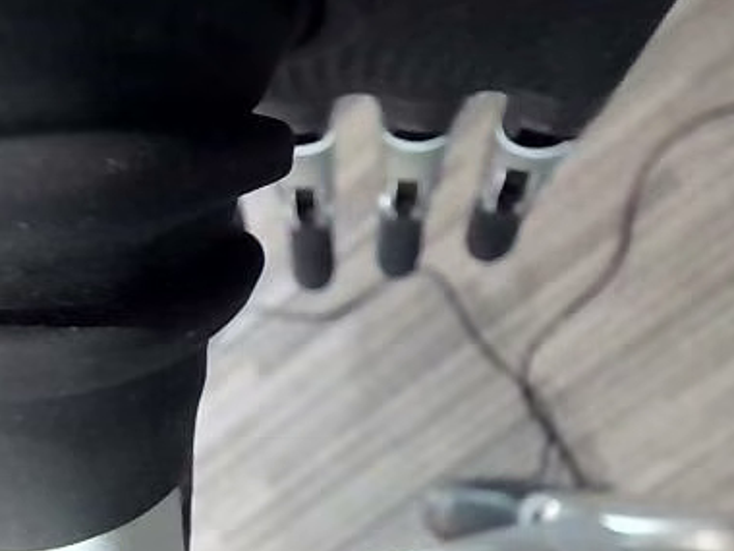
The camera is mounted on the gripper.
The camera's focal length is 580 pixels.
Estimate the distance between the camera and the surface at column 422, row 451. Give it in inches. 22.0 inches.
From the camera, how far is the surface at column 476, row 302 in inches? 22.8 inches.
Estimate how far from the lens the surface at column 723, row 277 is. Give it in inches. 20.6 inches.
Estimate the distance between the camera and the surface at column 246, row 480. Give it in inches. 23.7 inches.
